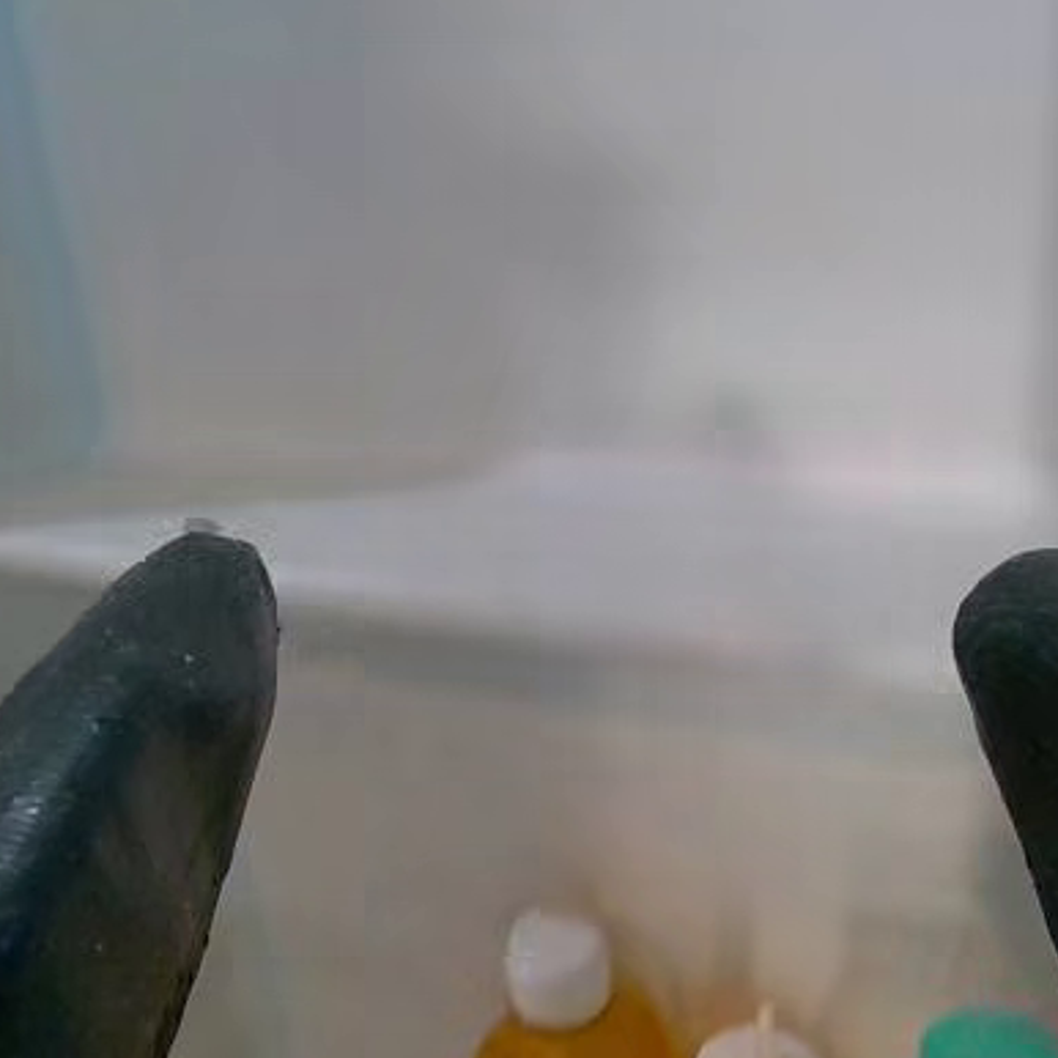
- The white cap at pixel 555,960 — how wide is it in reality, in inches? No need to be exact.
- That'd be about 1 inch.
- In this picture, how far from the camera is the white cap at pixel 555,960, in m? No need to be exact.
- I'd say 0.32 meters.
